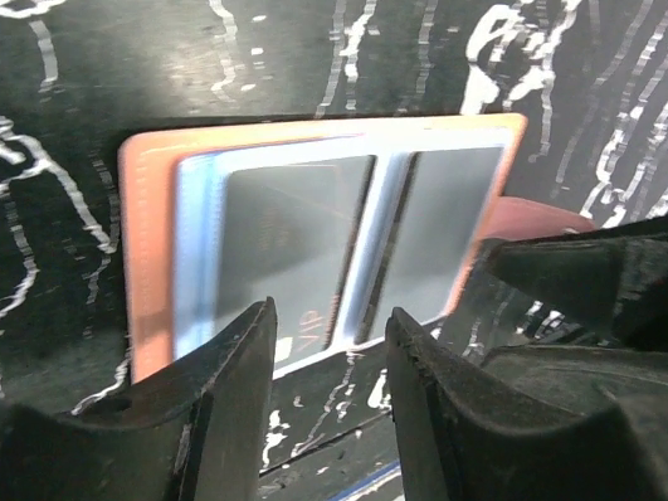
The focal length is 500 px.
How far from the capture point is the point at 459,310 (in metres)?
0.270

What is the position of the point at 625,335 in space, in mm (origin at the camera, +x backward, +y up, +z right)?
(-222, -38, 132)

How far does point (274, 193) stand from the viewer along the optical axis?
0.471 feet

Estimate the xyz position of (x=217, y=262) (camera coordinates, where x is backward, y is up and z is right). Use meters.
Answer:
(-0.145, -0.003, -0.034)

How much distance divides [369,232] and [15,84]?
0.113 m

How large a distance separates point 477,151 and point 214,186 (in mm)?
108

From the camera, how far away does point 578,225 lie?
228 millimetres

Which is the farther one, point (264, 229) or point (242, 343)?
point (264, 229)

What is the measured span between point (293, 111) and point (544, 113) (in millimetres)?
128

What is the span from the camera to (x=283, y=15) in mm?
122

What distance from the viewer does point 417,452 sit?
0.090m

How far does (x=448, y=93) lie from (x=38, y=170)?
5.05 inches

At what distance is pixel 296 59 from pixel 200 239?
0.180ft

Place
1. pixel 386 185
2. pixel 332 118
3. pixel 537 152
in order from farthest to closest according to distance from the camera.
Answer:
pixel 537 152
pixel 386 185
pixel 332 118

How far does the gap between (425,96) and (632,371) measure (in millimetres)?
108

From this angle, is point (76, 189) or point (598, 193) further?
point (598, 193)

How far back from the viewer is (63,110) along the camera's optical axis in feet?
0.344

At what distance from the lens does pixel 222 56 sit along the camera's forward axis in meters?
0.119

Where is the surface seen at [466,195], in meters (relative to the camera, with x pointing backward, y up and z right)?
(-0.201, 0.022, 0.054)

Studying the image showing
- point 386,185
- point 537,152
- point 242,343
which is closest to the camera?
point 242,343

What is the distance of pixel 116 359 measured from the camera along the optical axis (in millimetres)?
149

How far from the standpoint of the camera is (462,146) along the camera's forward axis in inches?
7.23

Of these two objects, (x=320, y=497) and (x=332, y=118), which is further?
(x=320, y=497)
